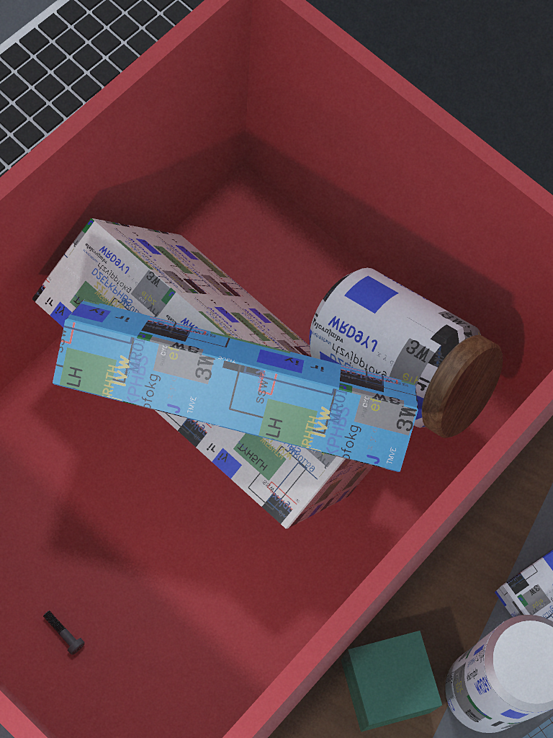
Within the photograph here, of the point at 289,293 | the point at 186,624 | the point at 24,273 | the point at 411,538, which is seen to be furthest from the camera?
the point at 289,293

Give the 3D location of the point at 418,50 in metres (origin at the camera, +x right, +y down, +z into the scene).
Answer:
(0.186, -0.417, 1.694)

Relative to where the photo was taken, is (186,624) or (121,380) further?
(186,624)

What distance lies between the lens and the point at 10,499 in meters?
0.863

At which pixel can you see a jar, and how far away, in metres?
(408, 347), 0.780 metres

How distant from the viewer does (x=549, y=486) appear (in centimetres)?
88.8

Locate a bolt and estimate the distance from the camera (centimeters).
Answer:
[64,633], 82.5 centimeters

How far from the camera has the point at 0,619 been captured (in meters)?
0.835

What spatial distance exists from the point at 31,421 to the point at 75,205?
0.176 meters

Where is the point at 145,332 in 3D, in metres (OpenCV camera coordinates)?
(-0.071, -0.020, 0.701)

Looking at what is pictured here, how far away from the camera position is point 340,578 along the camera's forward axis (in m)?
0.855

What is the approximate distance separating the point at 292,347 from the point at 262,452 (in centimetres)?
12.0

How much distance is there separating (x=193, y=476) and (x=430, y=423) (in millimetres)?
179

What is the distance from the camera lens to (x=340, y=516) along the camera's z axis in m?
0.870

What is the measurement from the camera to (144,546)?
85.6 cm

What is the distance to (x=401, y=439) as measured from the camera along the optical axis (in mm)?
696

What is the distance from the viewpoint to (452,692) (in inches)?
31.83

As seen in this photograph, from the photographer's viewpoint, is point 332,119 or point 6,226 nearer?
point 6,226

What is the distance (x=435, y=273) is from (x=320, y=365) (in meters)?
0.177
